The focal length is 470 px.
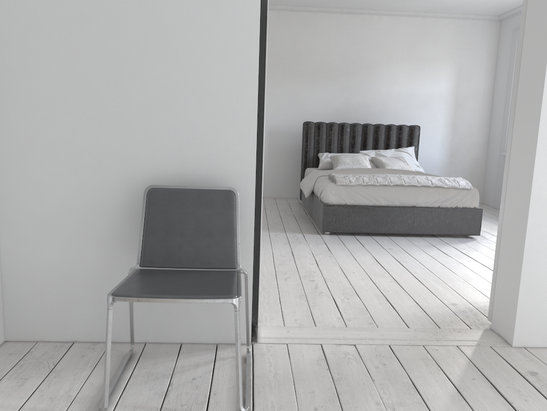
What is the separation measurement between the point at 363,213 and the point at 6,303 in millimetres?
3368

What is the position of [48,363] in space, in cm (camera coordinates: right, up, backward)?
(-100, -71, -210)

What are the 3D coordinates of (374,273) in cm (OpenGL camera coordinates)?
(76, -53, -359)

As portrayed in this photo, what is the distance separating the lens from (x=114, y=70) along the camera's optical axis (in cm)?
213

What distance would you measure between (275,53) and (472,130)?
3.23 metres

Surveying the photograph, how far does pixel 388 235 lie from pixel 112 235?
3.31 metres

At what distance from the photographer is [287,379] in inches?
80.3

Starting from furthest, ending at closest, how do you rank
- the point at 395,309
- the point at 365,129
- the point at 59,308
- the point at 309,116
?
the point at 309,116, the point at 365,129, the point at 395,309, the point at 59,308

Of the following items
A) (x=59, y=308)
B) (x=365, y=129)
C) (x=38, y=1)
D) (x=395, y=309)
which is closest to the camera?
(x=38, y=1)

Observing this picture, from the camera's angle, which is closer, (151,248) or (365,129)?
(151,248)

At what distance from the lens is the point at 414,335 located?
8.24 feet

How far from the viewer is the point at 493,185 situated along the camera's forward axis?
7.11 meters

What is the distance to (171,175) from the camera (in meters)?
2.21

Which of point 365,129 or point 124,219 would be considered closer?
point 124,219

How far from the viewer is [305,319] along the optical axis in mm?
2689

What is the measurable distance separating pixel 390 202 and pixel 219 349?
2.98 meters

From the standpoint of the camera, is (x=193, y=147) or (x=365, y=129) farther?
(x=365, y=129)

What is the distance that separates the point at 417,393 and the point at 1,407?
1.63 m

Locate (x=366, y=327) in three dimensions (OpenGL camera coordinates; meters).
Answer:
(0.51, -0.68, -2.61)

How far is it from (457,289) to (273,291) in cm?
129

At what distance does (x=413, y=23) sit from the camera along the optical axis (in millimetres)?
6978

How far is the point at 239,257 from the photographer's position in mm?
2102

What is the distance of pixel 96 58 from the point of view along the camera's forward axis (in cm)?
211
